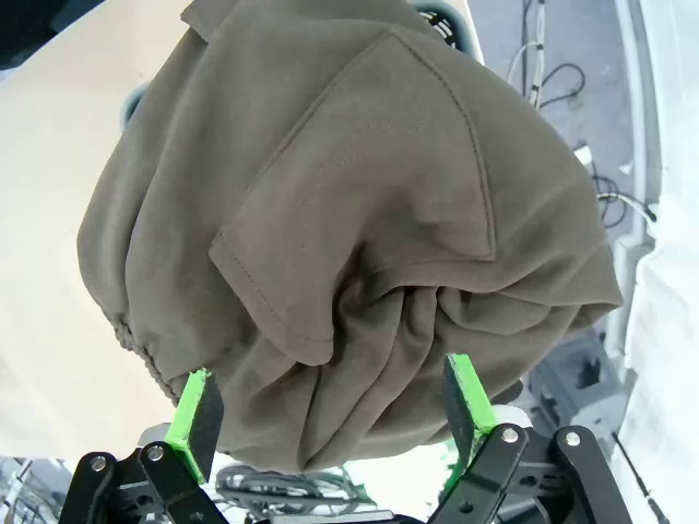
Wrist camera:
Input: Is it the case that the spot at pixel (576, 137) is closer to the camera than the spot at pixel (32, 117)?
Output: no
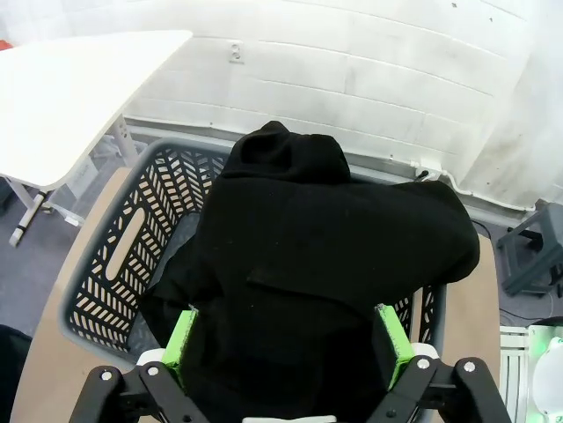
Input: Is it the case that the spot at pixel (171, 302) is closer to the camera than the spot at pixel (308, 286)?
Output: no
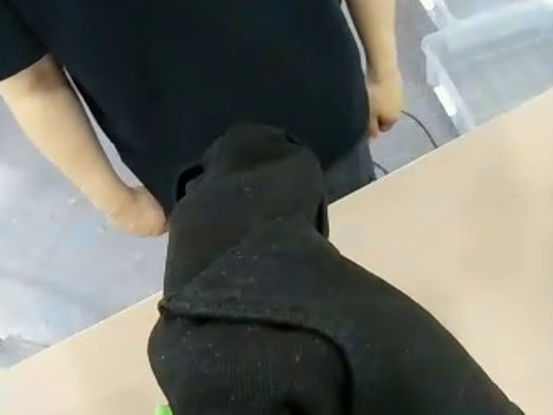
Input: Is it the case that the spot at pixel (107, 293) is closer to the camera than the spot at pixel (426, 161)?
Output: no
